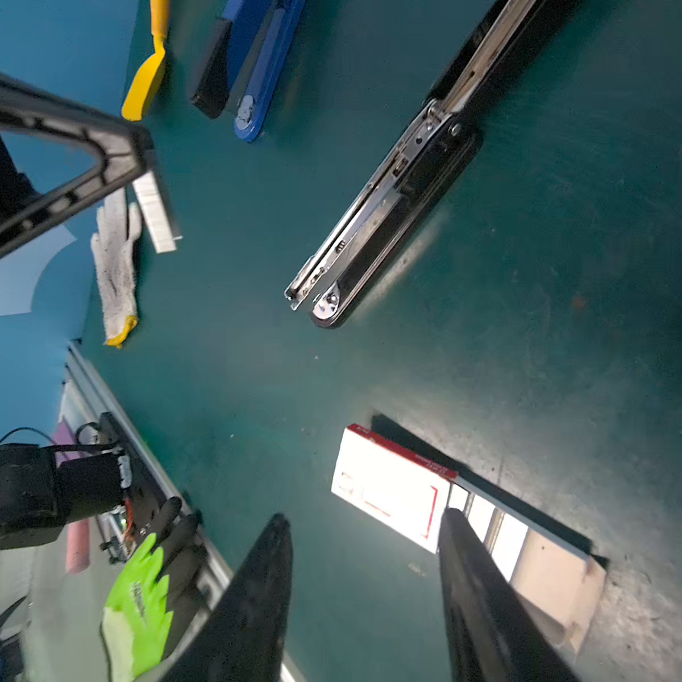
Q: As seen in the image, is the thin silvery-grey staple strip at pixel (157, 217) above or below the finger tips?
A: The thin silvery-grey staple strip at pixel (157, 217) appears above the finger tips in the image.
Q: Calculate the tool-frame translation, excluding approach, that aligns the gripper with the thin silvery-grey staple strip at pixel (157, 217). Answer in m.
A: The alignment correction needed for the thin silvery-grey staple strip at pixel (157, 217) in gripper coordinates is 0.080 m left and 0.050 m up.
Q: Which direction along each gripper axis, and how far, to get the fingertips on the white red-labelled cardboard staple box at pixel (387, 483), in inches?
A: The gripper should go 0.7 in right, 3.5 in down and 3.5 in forward.
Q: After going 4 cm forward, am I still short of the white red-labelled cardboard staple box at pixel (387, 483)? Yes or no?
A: yes
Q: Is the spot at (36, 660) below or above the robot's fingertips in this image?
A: The spot at (36, 660) appears below the robot's fingertips in the image.
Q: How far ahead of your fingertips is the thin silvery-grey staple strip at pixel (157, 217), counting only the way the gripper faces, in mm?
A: Something like 96 mm.
